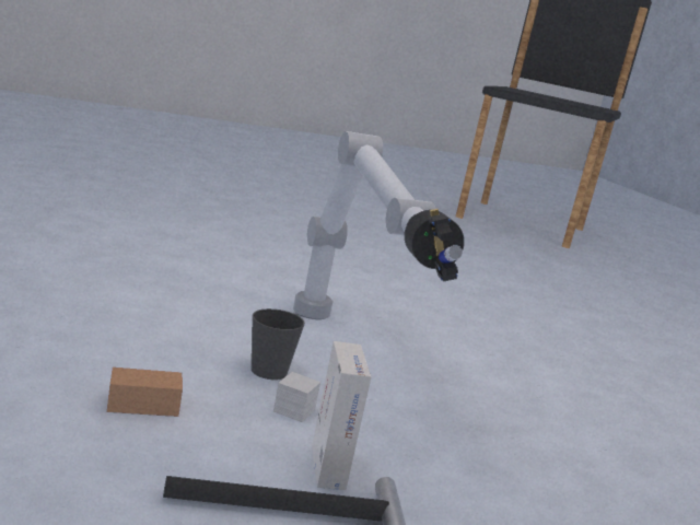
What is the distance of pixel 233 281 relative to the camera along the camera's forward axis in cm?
166.5

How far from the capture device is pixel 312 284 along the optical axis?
5.055 ft

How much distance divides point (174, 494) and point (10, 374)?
0.37m

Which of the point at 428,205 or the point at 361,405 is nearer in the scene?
the point at 361,405

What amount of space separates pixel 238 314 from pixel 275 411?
0.37 m

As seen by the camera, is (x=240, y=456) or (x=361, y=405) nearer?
(x=361, y=405)

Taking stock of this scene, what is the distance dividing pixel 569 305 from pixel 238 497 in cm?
128.3

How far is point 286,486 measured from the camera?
985mm

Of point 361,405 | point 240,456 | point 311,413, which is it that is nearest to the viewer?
point 361,405

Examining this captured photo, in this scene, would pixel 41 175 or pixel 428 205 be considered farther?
pixel 41 175

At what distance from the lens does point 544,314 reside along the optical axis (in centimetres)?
187.2

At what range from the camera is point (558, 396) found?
4.663 feet

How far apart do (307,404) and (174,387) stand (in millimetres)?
197

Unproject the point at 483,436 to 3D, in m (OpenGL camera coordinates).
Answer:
(0.210, -0.273, -1.215)

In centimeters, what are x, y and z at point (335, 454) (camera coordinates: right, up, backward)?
(-1.9, -24.3, -98.2)

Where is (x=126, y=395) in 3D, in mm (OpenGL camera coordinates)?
(-307, -182, -1066)

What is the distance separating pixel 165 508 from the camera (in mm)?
897

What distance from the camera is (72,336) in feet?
4.16

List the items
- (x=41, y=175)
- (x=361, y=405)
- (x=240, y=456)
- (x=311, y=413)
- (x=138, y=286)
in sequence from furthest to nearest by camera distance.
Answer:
(x=41, y=175)
(x=138, y=286)
(x=311, y=413)
(x=240, y=456)
(x=361, y=405)

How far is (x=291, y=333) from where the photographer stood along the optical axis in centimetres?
123.0

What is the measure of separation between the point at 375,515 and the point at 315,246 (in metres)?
0.68

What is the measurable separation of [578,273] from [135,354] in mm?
1481

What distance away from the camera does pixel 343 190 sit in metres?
1.43
